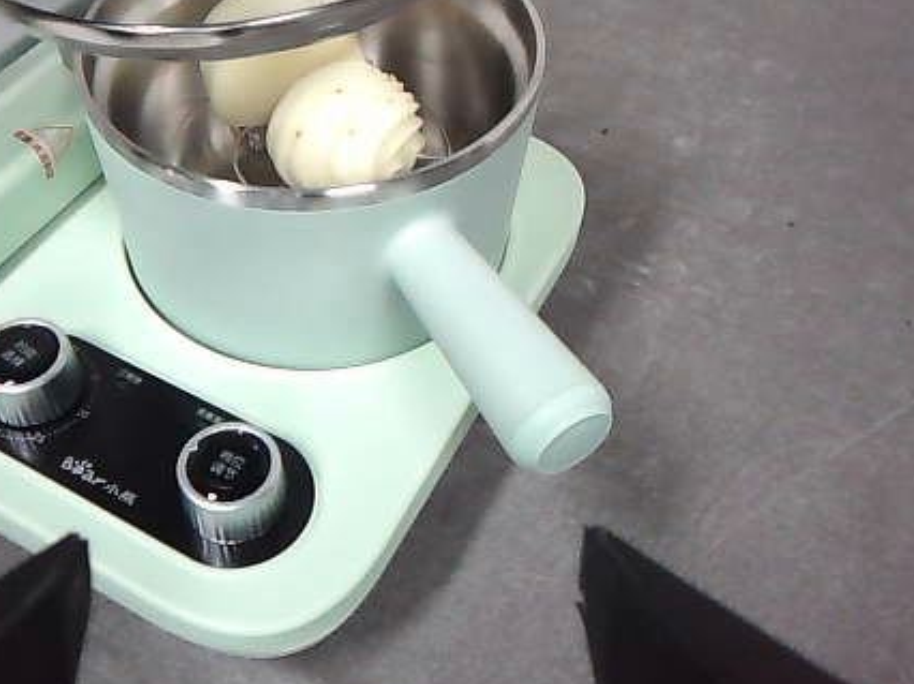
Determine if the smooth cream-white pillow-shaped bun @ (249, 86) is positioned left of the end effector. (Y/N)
Y
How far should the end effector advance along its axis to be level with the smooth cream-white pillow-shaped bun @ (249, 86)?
Approximately 26.1 cm
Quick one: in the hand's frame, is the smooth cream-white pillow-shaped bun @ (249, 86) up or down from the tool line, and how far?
2.7 cm up
